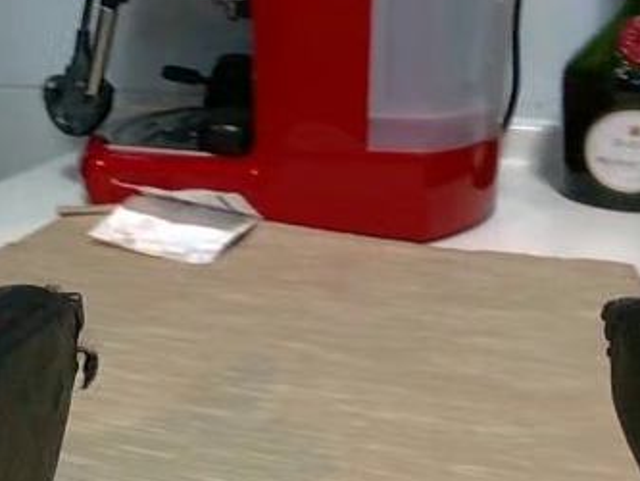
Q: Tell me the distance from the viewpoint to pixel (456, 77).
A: roughly 44 cm
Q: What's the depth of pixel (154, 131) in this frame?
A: roughly 55 cm
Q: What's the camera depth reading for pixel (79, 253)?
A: roughly 42 cm
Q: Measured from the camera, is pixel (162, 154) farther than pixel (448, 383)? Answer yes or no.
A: yes
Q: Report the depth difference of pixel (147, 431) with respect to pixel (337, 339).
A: roughly -7 cm
